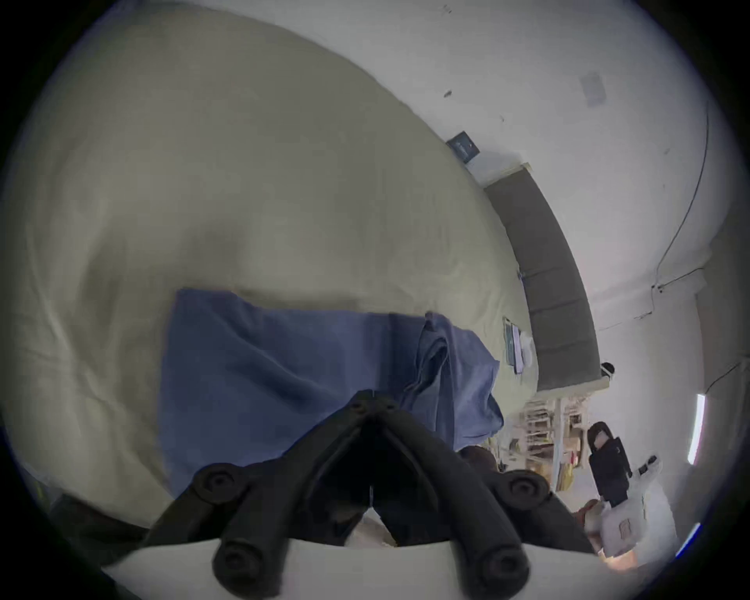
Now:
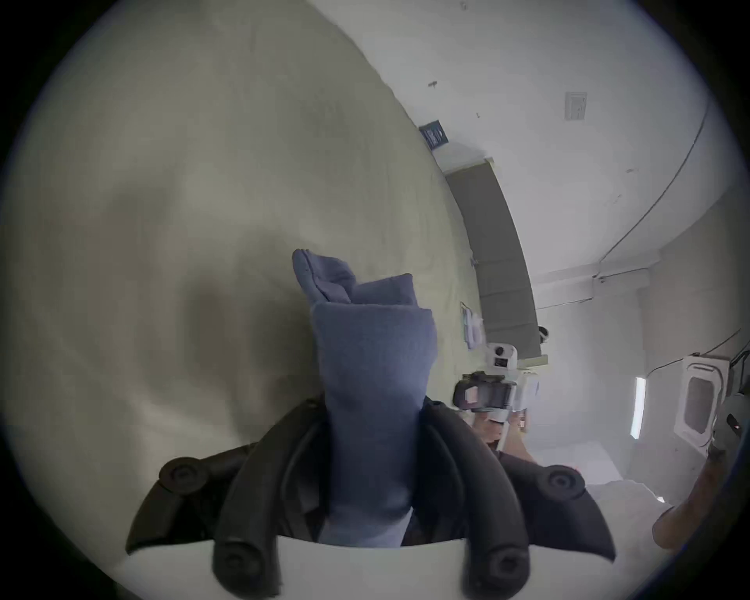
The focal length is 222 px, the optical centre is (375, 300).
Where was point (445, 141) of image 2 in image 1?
[477, 151]
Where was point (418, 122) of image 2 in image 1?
[445, 136]
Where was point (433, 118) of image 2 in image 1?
[459, 130]
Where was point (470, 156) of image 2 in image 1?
[506, 164]
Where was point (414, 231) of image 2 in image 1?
[423, 224]
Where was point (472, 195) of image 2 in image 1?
[512, 203]
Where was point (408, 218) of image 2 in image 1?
[413, 210]
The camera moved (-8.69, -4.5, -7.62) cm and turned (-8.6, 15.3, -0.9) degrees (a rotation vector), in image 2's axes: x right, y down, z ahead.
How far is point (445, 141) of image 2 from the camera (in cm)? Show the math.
In image 1: (477, 151)
Lens distortion: too large to triangulate
Estimated depth ≈ 101.1 cm
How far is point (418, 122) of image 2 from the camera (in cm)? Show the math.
In image 1: (445, 136)
Lens distortion: too large to triangulate
Estimated depth ≈ 88.9 cm
